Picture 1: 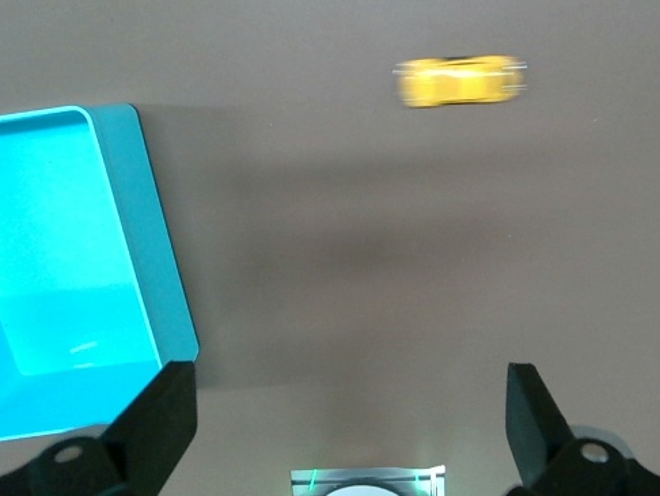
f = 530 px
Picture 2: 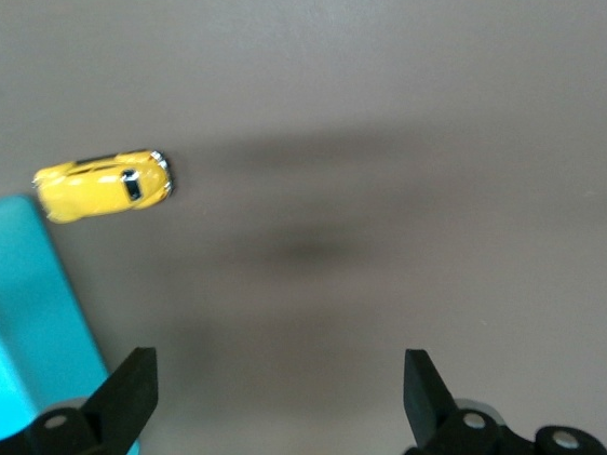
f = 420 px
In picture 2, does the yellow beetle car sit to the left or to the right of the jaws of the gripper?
Left
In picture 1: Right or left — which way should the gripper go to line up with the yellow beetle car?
Right
